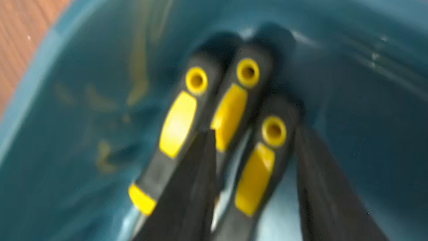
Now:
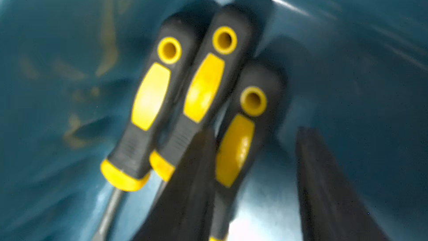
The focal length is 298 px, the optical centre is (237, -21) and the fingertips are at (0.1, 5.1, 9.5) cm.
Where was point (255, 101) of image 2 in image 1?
[275, 132]
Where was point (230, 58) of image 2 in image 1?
[252, 89]
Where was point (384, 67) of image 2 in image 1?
[395, 99]
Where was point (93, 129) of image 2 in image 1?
[123, 155]
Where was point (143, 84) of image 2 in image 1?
[171, 112]
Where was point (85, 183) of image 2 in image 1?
[112, 208]
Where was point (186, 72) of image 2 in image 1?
[211, 101]
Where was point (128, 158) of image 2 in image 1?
[155, 184]
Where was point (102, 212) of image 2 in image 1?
[127, 237]
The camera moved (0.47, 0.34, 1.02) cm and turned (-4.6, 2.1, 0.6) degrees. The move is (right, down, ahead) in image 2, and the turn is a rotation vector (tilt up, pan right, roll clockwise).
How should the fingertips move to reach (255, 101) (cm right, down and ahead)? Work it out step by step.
Match in image 1: (275, 132)
Lens distortion: small
Without the rotation = (275, 132) rotated by (4.6, -2.1, -0.6) degrees = (264, 102)
Disparity in x = 264 - 255 = 9 px, too small to triangulate
Depth: about 9.8 cm
Right of the camera: about 0.6 cm
Down from the camera: about 3.8 cm
From the fingertips = (right, down, depth) - fingertips = (0.6, 3.8, 9.8) - (0.1, 5.1, 9.5) = (0.5, -1.3, 0.3) cm
Between the fingers? maybe
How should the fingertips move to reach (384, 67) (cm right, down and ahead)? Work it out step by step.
Match in image 1: (395, 99)
Lens distortion: small
Without the rotation = (395, 99) rotated by (4.6, -2.1, -0.6) degrees = (378, 69)
Disparity in x = 378 - 384 = -6 px, too small to triangulate
Depth: about 10.3 cm
Right of the camera: about 5.1 cm
Down from the camera: about 2.8 cm
From the fingertips = (right, down, depth) - fingertips = (5.1, 2.8, 10.3) - (0.1, 5.1, 9.5) = (5.0, -2.3, 0.8) cm
Between the fingers? no
